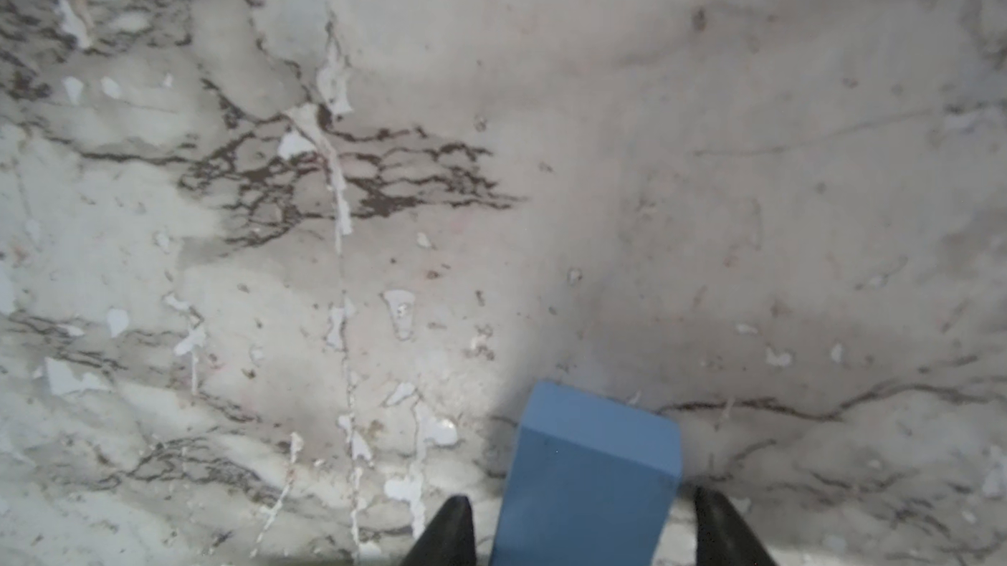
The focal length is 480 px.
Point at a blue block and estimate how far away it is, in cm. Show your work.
Position in the image: (599, 454)
Edge pixels: (497, 531), (649, 565)
Size in pixels = sqrt((649 - 497)**2 + (565 - 531)**2) = 156 px
Real size ~ 2.7 cm
Depth = focal length * real size / size in pixels = 480 * 2.7 / 156 = 8.3 cm
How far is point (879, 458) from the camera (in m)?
0.09
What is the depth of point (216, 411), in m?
0.11
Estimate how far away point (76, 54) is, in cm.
9.4
